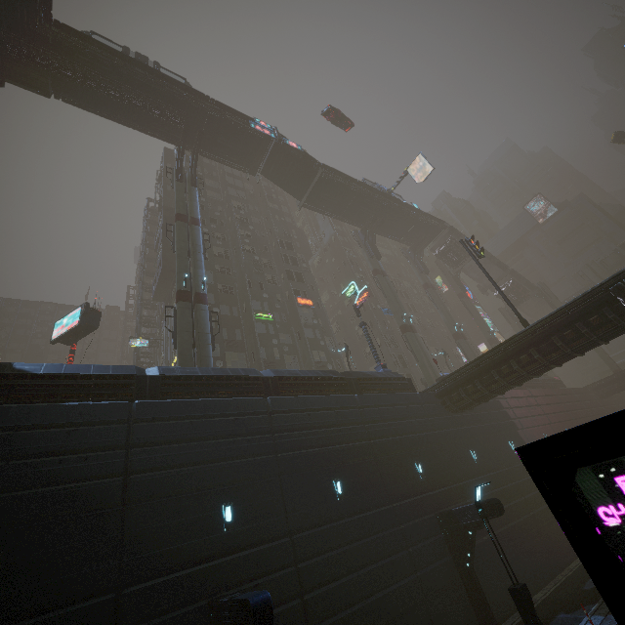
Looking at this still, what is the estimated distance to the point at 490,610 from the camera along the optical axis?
14.3m

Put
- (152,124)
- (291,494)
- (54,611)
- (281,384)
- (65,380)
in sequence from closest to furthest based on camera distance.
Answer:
(54,611)
(65,380)
(291,494)
(281,384)
(152,124)

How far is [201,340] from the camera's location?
69.1 feet

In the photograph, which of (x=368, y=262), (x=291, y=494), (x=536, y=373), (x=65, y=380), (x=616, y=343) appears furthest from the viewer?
(x=616, y=343)

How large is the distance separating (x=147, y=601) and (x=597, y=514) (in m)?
12.1

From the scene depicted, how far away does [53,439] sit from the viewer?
10.6 m

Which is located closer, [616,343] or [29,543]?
[29,543]

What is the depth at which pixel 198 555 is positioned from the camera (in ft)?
35.9

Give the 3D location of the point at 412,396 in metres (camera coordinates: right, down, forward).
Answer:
(7.04, 5.94, 21.97)

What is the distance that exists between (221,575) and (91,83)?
35.8 m

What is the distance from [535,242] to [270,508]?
84.4m

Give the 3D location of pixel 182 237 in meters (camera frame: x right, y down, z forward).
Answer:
(-10.87, -6.23, 26.06)

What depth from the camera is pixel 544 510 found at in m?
21.9

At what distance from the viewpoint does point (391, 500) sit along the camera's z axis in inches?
640

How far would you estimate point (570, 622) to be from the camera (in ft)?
43.7

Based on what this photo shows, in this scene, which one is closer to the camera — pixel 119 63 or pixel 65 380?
pixel 65 380

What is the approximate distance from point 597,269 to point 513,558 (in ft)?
176

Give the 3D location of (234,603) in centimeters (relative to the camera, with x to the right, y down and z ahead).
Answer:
(-215, 805, 866)

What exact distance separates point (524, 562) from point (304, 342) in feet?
77.4

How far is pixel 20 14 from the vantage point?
22.8 m

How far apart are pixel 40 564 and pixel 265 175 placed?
3712 centimetres

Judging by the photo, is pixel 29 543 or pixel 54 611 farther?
pixel 29 543

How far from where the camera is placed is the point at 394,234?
47.2 meters
